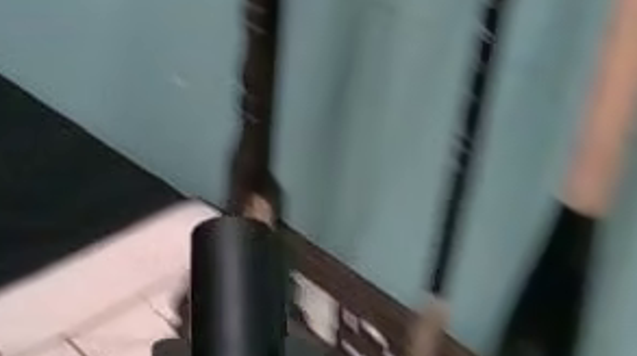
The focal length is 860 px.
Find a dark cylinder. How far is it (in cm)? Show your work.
Pixel: (238, 252)
Endpoints: (192, 325), (285, 325)
Apparent size = 285 - 192 = 93 px
Actual size ≈ 1.8 cm
Distance = focal length × actual size / apparent size = 860 × 1.8 / 93 = 16.6 cm
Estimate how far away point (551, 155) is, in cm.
37.8
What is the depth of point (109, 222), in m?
0.546
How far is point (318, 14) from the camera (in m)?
0.457
